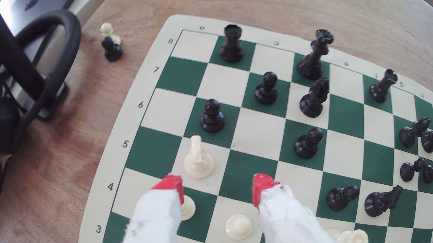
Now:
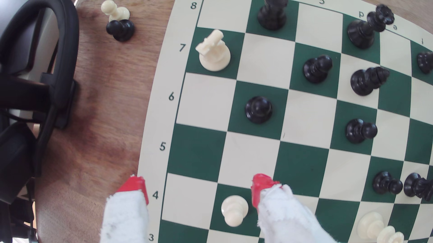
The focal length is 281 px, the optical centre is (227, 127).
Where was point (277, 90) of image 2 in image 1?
[230, 107]
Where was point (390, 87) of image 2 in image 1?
[341, 111]
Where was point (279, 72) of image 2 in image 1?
[233, 94]
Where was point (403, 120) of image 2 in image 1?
[356, 141]
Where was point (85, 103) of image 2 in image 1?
[70, 103]
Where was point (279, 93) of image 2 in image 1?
[232, 110]
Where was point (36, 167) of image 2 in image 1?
[15, 141]
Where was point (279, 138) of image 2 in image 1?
[229, 147]
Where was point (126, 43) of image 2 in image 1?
[113, 62]
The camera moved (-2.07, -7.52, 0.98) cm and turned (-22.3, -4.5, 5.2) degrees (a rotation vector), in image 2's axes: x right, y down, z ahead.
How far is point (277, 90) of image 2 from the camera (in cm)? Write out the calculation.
Match in image 1: (230, 107)
Lens distortion: small
Without the rotation = (230, 107) rotated by (22.3, 4.5, -5.2) degrees = (247, -14)
Disparity in y = -14 - 90 = -104 px
Pixels from centre = -14 - 127 = -141 px
Depth = (focal length * move down - pixels from centre * move ahead) / disparity = (281 * (-7.52) - (-141) * 0.98) / (-104) = (-2113.12 - (-138.18)) / (-104) = -1974.94 / (-104) = 19.0 cm
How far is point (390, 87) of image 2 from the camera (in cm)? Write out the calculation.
Match in image 1: (341, 111)
Lens distortion: too large to triangulate
Depth: about 18.8 cm
